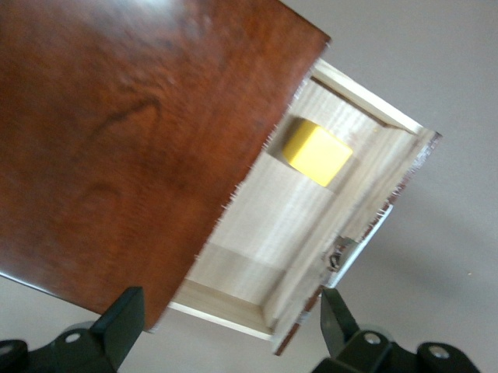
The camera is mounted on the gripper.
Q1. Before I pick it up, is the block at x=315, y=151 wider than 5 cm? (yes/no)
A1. yes

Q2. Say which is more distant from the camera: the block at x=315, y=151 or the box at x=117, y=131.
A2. block

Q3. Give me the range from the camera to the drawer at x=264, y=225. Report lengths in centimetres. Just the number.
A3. 39.2

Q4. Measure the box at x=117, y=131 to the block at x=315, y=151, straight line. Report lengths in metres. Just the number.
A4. 0.188

